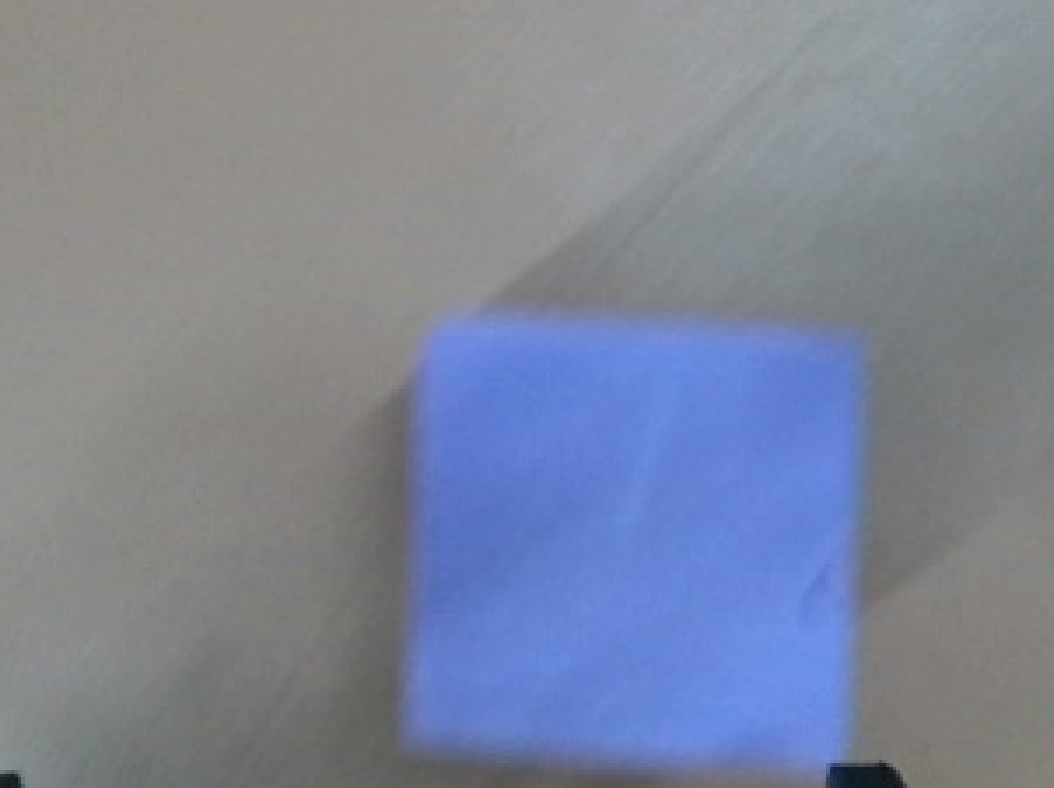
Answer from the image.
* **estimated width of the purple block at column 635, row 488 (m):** 0.060
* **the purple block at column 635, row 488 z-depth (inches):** 7.2
